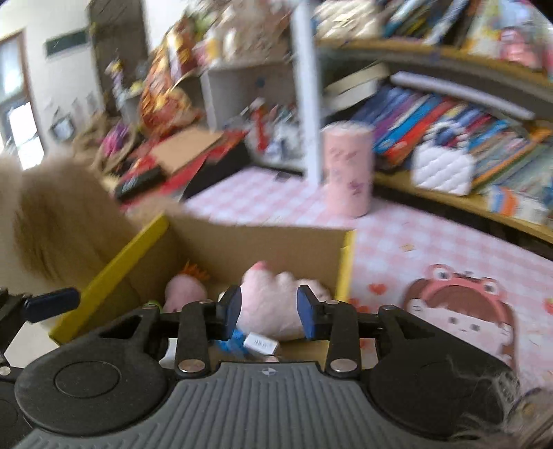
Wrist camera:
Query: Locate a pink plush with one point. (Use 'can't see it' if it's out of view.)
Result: column 273, row 304
